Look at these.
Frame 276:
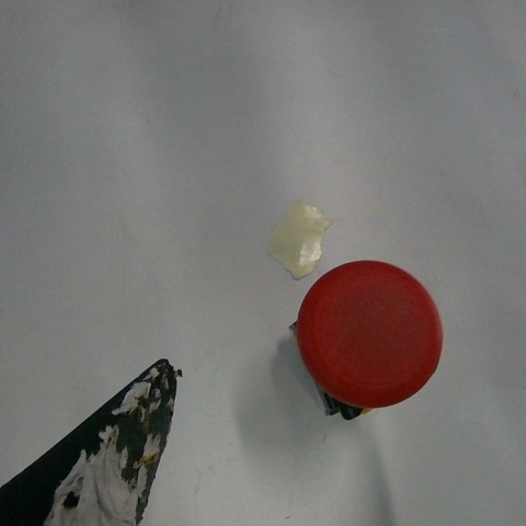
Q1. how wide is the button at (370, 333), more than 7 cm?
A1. Nope

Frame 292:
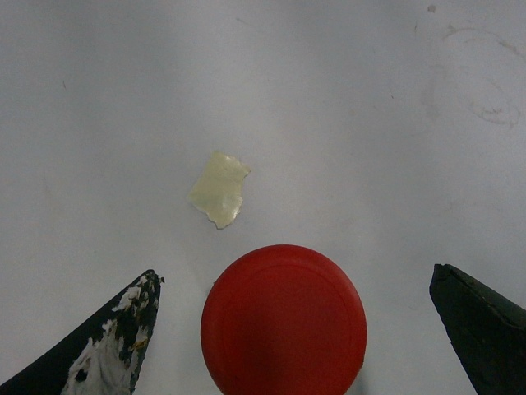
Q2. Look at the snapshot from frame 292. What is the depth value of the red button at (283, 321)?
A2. Maybe 7.3 cm.

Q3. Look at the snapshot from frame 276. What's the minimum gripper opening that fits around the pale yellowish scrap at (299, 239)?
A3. Roughly 2.2 cm.

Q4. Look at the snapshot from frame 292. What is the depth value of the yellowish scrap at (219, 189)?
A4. I'd say 15.1 cm.

